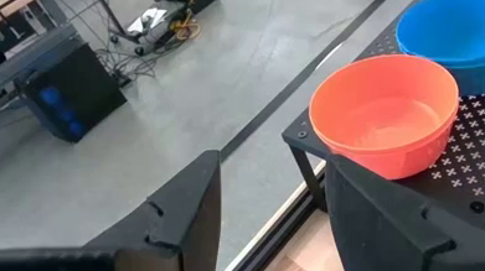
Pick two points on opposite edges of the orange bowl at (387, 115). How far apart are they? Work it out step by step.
True size: about 11.6 cm
Edge pixels: (325, 79), (448, 138)
Apparent size = sqrt((448 - 325)^2 + (138 - 79)^2) = 136 px
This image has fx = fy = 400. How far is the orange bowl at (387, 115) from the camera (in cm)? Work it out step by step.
Distance from the camera = focal length * true size / apparent size = 400 * 11.6 / 136 = 34.1 cm
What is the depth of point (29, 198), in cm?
224.3
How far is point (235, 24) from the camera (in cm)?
297.3
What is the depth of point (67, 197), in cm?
212.6
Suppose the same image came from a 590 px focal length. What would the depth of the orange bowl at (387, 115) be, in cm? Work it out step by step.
Distance from the camera = focal length * true size / apparent size = 590 * 11.6 / 136 = 50.3 cm
